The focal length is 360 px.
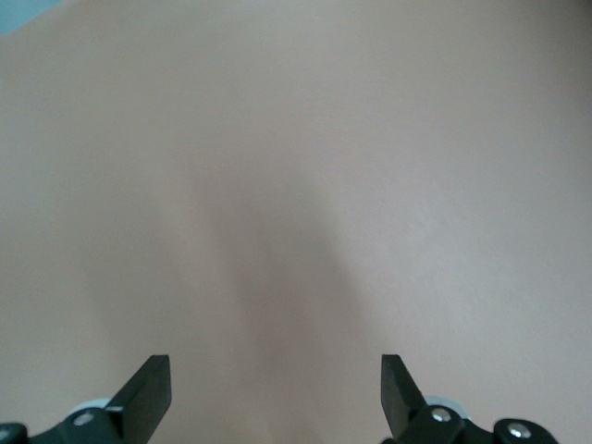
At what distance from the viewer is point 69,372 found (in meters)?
0.44

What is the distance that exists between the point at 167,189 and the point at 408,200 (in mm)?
281

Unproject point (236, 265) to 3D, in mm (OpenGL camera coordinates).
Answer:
(-71, -46, -410)

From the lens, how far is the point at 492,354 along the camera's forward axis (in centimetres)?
35.3

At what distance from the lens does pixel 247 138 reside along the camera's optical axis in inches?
16.51

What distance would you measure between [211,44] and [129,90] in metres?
0.12

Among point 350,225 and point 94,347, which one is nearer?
point 350,225

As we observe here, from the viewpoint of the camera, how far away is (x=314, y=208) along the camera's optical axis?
1.307 feet

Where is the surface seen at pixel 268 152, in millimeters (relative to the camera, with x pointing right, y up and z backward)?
(-35, 85, -413)

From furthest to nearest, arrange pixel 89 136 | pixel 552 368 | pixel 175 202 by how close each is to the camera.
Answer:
1. pixel 89 136
2. pixel 175 202
3. pixel 552 368

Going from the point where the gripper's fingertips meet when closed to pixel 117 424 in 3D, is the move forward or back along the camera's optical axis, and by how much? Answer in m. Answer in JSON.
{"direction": "back", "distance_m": 0.053}

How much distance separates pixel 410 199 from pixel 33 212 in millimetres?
473

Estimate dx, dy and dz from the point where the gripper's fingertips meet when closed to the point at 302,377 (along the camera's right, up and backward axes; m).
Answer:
(0.014, -0.102, -0.222)

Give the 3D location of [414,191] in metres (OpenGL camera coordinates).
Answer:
(0.123, 0.036, -0.380)

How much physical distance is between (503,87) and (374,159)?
0.15 m

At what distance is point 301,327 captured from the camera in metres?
0.39

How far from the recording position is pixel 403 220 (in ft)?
1.25

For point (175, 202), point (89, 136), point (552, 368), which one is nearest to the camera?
point (552, 368)

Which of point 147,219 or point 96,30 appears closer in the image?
point 147,219

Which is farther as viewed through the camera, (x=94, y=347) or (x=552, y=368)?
(x=94, y=347)

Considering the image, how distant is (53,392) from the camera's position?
43.9cm

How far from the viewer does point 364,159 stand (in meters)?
0.39

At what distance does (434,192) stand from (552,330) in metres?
0.17

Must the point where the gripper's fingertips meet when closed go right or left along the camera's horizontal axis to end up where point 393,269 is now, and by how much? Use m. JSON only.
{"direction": "right", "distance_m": 0.110}

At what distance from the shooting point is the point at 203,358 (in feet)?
1.34

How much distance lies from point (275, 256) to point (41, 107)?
379 millimetres

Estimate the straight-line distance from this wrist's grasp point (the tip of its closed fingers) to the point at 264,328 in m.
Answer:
0.24
